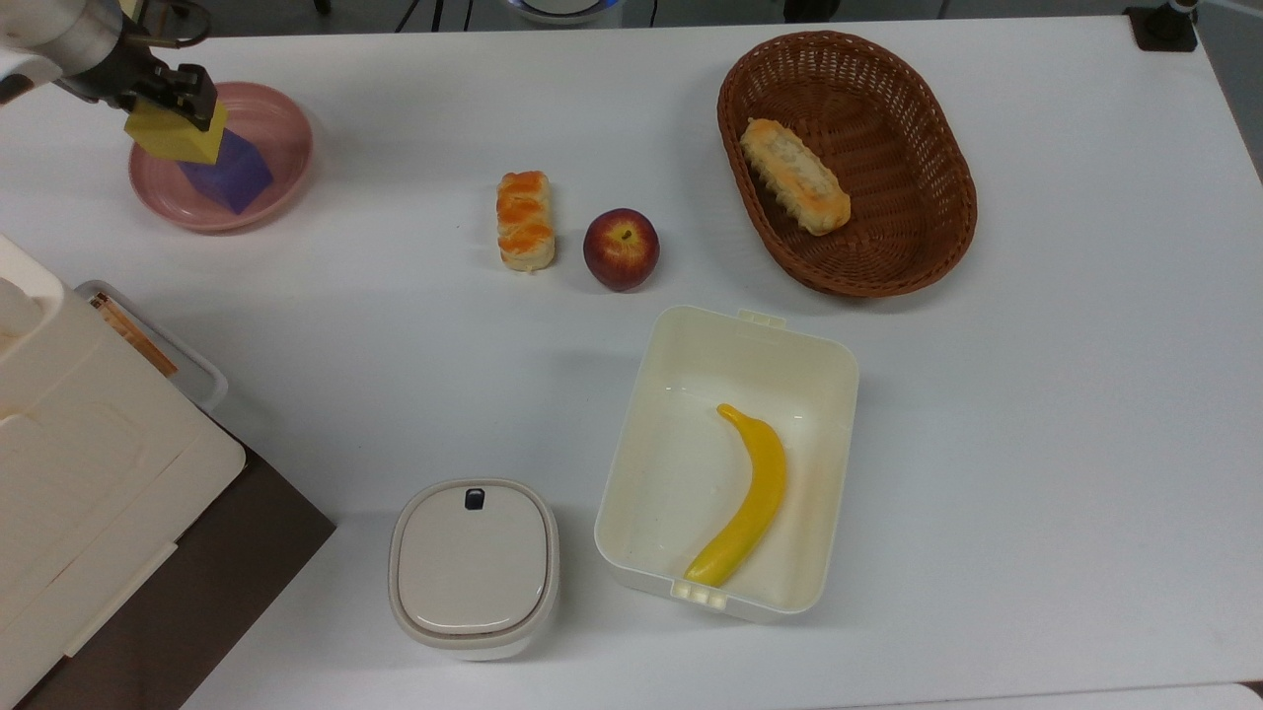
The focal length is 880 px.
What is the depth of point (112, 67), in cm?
70.0
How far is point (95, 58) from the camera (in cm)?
67.0
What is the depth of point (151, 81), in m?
0.75
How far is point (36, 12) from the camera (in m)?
0.60
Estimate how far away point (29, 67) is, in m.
0.65
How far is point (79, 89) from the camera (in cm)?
71.4
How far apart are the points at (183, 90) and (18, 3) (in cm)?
18.6
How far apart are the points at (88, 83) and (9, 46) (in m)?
0.07
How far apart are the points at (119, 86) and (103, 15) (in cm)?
7.7
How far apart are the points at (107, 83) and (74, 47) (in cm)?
6.3
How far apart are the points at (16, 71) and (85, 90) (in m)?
0.07
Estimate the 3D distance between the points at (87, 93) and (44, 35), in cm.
10.3
